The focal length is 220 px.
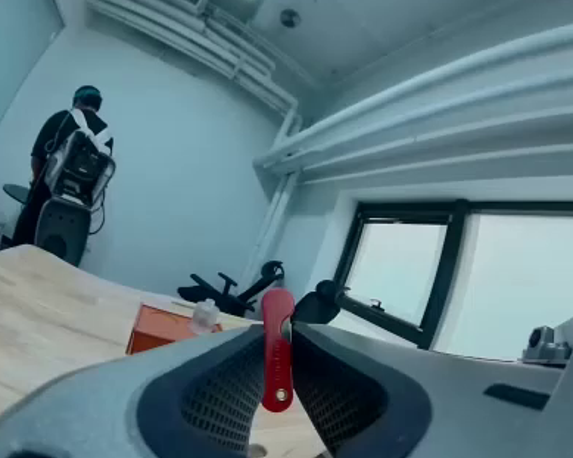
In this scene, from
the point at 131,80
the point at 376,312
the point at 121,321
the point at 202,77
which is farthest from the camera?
the point at 202,77

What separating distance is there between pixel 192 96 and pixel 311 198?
1.721 metres

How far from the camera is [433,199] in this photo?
1.420 m

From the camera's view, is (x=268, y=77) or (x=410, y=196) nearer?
(x=410, y=196)

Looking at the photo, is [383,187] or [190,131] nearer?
[383,187]

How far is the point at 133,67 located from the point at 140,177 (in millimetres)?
1233

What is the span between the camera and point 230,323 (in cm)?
84.9

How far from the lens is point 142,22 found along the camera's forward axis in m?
1.397

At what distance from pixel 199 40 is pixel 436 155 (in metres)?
2.280

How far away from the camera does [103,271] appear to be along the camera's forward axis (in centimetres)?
180.4

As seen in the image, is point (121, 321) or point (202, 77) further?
point (202, 77)

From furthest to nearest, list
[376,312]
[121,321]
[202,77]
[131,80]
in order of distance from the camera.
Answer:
[202,77], [131,80], [376,312], [121,321]

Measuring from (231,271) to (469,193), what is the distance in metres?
2.285

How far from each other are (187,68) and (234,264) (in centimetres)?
232.7

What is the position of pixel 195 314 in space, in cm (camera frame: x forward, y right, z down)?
(54.1, -23.6, 22.8)

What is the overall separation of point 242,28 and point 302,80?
930 mm

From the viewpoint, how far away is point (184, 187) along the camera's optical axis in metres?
2.148

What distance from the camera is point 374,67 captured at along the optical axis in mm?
1879

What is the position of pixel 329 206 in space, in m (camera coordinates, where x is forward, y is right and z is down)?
(1.955, 0.379, -0.194)

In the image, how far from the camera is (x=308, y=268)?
185.6cm

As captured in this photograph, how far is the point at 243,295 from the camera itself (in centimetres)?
170.5

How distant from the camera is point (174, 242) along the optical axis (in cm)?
214.1

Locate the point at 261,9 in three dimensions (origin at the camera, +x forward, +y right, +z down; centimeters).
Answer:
(159.8, -20.4, -213.3)
